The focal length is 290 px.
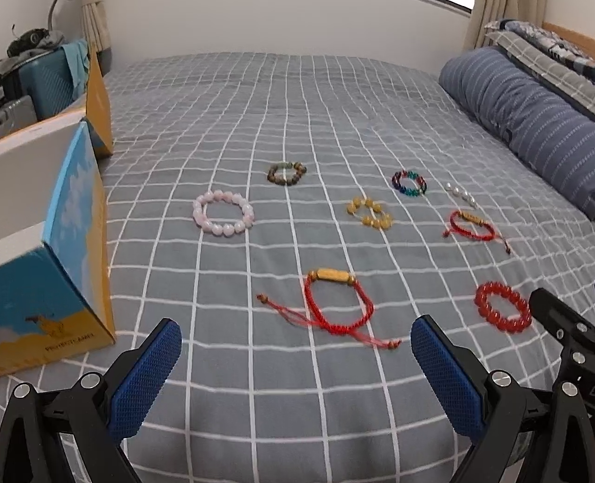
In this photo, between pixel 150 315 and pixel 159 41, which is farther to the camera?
pixel 159 41

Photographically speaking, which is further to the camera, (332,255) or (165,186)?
(165,186)

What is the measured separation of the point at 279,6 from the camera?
0.88 meters

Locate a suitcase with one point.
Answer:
[42,83]

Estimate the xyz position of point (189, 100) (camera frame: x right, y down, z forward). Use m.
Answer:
(-0.298, -0.393, 0.684)

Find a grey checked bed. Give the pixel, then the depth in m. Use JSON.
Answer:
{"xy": [297, 403], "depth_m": 0.177}

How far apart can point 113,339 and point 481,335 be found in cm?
32.7

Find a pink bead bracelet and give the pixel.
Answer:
[223,212]

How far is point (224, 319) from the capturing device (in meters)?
0.22

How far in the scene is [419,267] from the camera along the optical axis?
0.28m

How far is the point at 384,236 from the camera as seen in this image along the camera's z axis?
30.8 cm

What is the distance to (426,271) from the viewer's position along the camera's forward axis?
0.28m

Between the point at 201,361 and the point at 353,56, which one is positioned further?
the point at 353,56

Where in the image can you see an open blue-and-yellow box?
(19,291)

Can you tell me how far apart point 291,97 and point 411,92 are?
48.8 cm

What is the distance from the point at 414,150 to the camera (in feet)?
1.72

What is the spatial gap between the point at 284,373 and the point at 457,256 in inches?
9.32

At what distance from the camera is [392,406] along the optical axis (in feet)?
0.57

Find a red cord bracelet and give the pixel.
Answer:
(336, 305)

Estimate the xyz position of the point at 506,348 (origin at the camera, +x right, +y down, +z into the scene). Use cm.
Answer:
(20.1, 10.2, 20.5)

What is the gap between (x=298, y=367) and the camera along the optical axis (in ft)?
0.65

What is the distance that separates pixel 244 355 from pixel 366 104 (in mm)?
771
